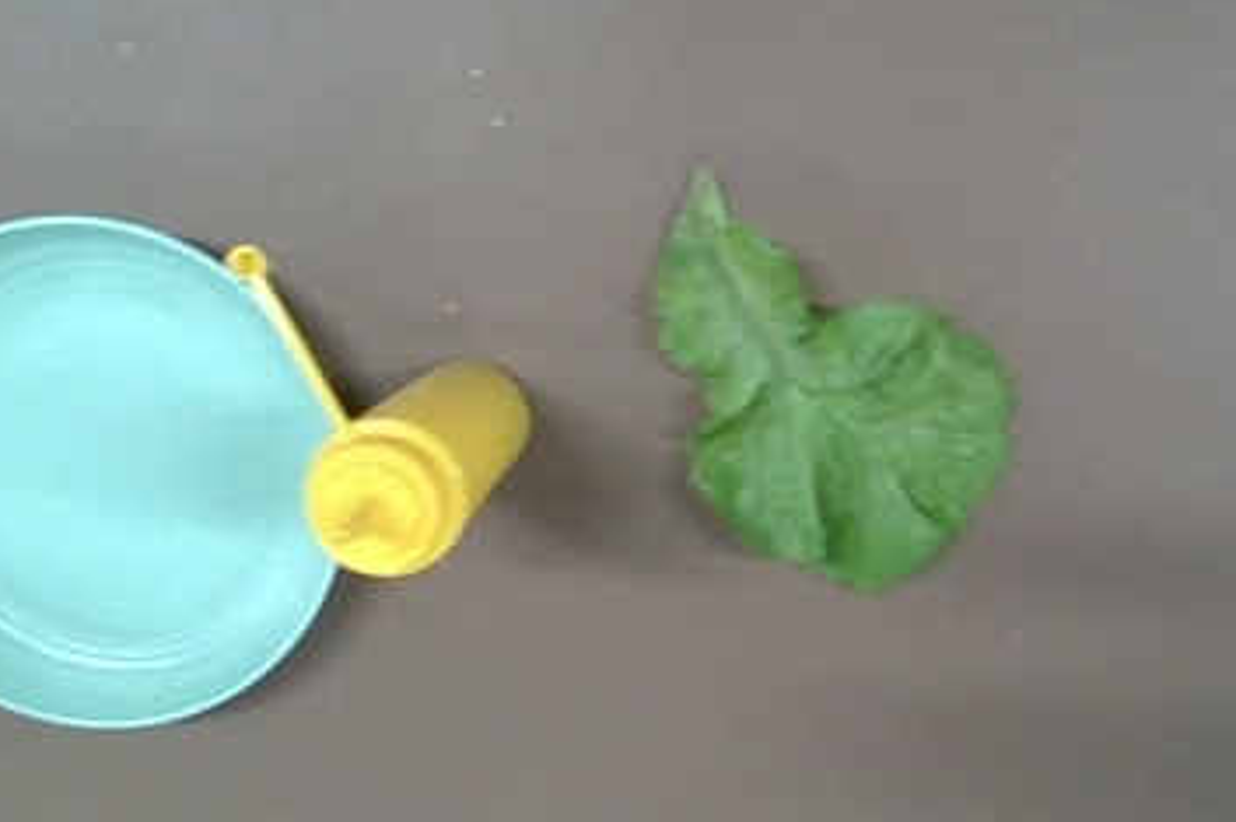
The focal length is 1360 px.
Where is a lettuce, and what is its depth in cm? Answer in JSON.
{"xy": [842, 428], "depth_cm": 52.0}
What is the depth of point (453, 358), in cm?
52.9
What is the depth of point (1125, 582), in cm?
54.5
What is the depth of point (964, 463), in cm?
52.7
